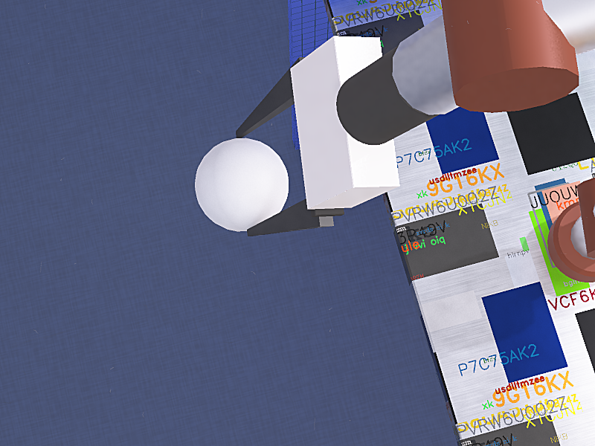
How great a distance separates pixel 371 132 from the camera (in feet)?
2.12

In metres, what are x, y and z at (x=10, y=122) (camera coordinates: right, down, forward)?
(-0.503, -0.176, 2.061)

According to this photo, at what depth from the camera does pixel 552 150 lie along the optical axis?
3.850ft

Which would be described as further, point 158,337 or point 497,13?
point 158,337

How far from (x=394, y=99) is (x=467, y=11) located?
8.9 centimetres

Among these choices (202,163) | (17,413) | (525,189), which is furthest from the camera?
(17,413)

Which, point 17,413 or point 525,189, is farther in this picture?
point 17,413

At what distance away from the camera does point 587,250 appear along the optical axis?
103.2 cm

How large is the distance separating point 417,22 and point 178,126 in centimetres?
91.1

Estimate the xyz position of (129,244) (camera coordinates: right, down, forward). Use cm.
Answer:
(-28.6, 3.7, 200.5)

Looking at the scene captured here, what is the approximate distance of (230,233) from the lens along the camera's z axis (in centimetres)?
200.9

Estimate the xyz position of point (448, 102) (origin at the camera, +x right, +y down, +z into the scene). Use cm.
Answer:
(7.5, -6.0, 58.5)

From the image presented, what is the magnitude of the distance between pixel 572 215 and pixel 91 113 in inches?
45.08

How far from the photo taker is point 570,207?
1125 millimetres

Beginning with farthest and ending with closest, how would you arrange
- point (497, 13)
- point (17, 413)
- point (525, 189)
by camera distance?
point (17, 413)
point (525, 189)
point (497, 13)

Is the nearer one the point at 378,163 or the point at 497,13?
the point at 497,13

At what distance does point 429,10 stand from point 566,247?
0.939 feet

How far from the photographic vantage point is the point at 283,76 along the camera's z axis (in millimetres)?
760

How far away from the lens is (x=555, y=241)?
3.665 ft

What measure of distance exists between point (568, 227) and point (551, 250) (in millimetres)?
29

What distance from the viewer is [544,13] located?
0.52 m

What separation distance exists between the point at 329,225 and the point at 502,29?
0.765ft

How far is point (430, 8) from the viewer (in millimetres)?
1212
